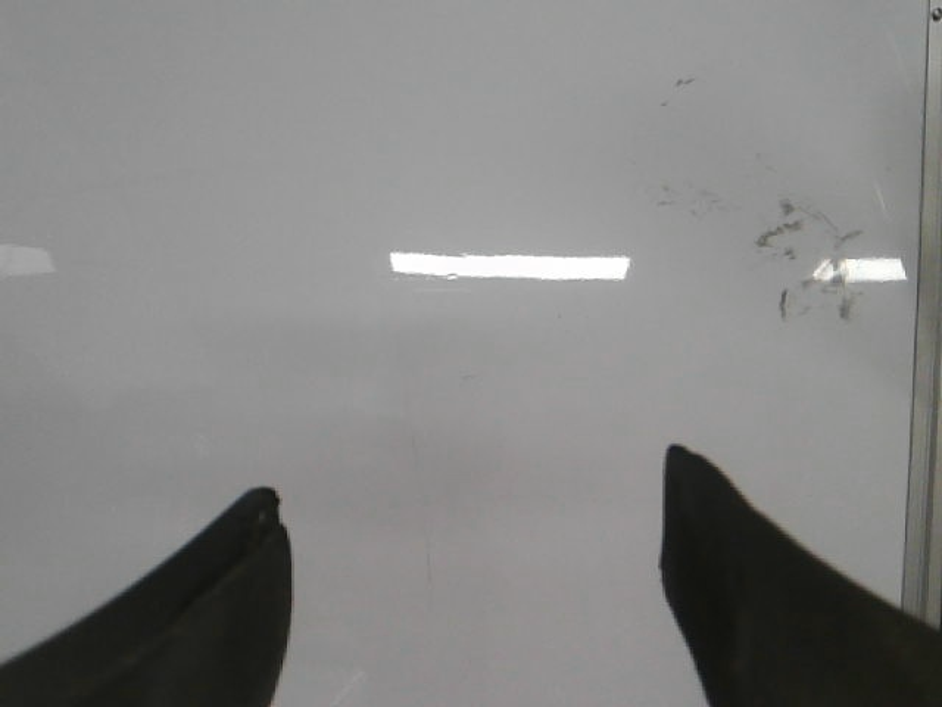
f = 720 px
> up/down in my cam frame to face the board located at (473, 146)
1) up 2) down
1
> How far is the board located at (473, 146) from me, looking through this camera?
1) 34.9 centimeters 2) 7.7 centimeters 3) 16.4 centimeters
1
